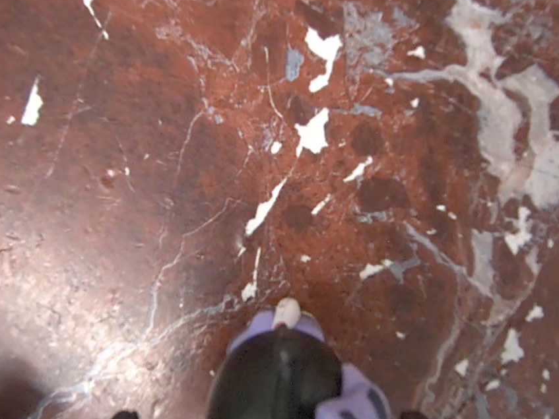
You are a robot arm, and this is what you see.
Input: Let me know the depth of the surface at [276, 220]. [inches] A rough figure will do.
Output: 5 inches
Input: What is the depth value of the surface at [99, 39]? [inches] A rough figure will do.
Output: 5 inches
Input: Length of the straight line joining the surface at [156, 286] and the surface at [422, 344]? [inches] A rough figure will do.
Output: 3 inches
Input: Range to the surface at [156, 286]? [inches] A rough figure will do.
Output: 5 inches
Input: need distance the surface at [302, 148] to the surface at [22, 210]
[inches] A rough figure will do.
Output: 3 inches
